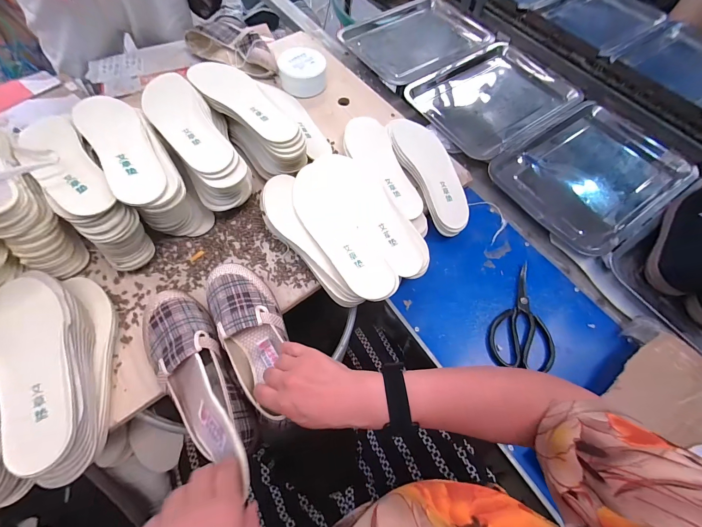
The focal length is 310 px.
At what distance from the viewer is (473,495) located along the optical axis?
0.791 ft

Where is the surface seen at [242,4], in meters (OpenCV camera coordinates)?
(-0.599, -1.433, 1.694)

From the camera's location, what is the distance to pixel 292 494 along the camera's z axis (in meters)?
0.472

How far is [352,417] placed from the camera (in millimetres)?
310

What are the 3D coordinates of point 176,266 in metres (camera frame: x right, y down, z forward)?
(-0.281, 0.006, 0.494)

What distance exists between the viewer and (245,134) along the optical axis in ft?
1.962

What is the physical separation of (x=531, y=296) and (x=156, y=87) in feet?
2.494

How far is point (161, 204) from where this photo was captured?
0.412 m

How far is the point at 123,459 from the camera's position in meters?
0.577

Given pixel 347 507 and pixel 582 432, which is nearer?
pixel 582 432

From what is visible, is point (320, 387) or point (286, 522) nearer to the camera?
point (320, 387)

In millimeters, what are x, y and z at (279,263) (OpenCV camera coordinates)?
(-119, 0, 509)

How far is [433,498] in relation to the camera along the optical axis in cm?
24.3

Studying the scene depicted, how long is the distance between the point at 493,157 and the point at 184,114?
1.920ft

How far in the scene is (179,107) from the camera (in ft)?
1.684

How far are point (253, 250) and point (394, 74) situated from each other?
0.596 meters

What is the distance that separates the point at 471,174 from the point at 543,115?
26.0cm

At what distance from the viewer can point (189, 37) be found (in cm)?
74.3

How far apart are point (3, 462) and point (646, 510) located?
55.3 centimetres

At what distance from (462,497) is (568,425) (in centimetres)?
10.5

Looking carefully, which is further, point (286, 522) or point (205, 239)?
point (205, 239)

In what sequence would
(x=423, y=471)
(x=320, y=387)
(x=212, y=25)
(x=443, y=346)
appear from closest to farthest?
(x=320, y=387) → (x=423, y=471) → (x=443, y=346) → (x=212, y=25)

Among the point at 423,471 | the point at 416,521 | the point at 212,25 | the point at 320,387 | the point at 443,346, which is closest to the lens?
the point at 416,521
